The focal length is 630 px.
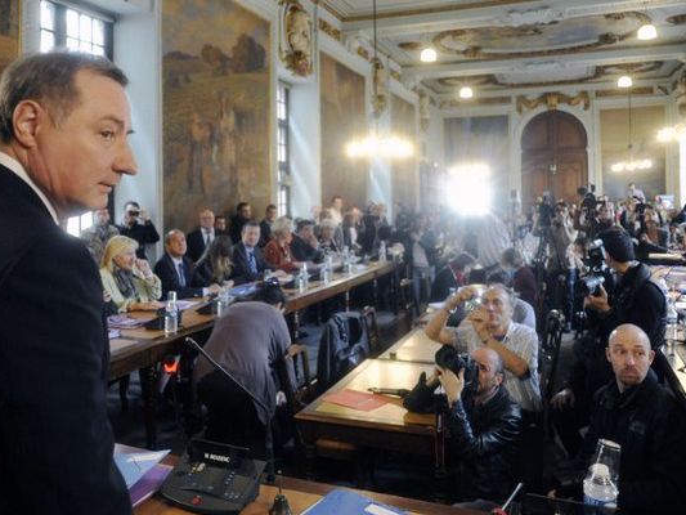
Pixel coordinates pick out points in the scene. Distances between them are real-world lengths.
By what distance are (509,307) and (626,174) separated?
18.7m

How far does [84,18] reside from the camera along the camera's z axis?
25.3 ft

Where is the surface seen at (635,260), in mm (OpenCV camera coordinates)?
(2111, 23, 4623)

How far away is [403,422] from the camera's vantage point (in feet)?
10.2

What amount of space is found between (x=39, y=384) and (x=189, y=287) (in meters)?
6.24

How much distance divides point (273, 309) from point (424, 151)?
16.0m

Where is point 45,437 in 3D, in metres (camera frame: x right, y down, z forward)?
(-0.39, 0.24, 0.82)

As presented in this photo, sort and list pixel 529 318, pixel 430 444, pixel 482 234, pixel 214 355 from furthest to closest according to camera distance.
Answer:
1. pixel 482 234
2. pixel 529 318
3. pixel 214 355
4. pixel 430 444

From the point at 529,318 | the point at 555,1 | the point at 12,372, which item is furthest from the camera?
the point at 555,1

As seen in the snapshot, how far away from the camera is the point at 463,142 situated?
71.2 feet

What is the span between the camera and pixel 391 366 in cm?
415

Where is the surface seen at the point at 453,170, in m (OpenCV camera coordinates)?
(3.81, -2.99, 21.93)

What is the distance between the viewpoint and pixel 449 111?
70.9 feet

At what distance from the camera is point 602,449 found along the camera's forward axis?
232 centimetres

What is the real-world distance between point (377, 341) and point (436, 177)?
16.0 meters

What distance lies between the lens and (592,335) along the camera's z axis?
468 centimetres

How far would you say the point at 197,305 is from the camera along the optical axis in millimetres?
5938

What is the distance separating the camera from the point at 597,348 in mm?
4284

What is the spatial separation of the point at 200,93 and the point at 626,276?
20.7 feet

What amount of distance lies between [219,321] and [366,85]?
1170cm

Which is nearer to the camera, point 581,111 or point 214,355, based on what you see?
point 214,355

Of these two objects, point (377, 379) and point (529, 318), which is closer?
point (377, 379)

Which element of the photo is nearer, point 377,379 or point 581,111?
point 377,379
